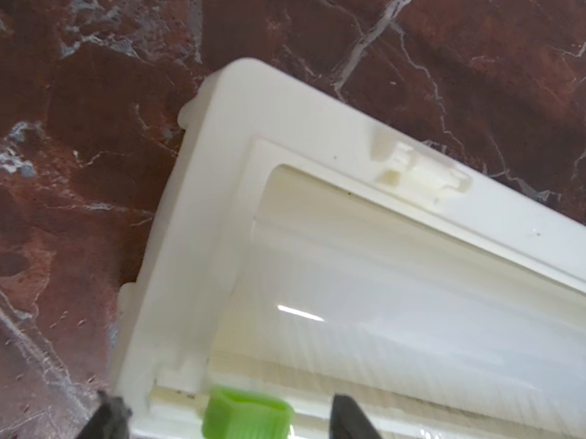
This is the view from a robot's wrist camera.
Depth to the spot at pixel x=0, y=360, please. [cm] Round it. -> About 15 centimeters from the camera.
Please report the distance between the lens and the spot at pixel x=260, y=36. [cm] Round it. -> 18 centimeters.
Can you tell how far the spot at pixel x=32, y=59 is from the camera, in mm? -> Around 137 millimeters.
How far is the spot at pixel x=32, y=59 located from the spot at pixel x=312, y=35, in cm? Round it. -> About 12 centimeters, straight-line.
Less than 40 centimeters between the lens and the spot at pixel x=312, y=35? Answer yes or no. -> yes
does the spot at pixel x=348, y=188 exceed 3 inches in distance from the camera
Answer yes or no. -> yes
